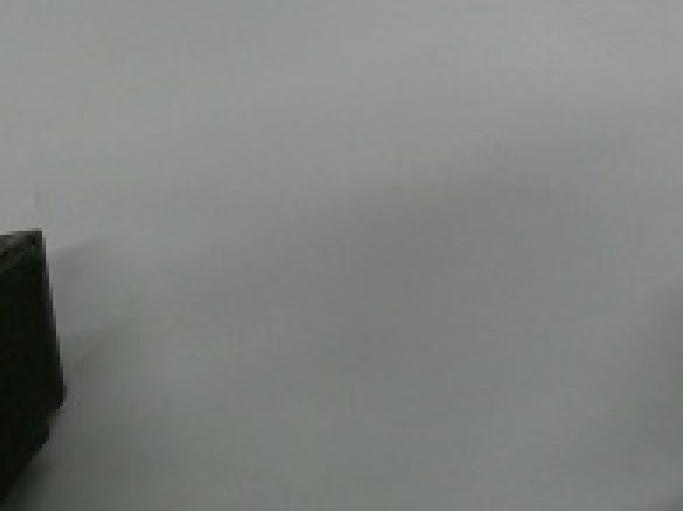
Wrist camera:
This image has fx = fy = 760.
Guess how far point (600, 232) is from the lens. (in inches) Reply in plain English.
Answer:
Its depth is about 4.4 in.
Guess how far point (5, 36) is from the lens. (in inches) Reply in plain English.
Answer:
Its depth is about 5.1 in.
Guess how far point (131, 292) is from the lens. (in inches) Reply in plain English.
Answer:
Its depth is about 4.4 in.
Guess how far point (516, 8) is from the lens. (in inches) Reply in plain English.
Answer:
Its depth is about 5.1 in.
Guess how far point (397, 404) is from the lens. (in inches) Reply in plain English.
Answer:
Its depth is about 4.1 in.
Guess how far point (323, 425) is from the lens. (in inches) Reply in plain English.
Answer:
Its depth is about 4.1 in.
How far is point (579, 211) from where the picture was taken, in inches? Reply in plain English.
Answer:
Depth: 4.5 in.
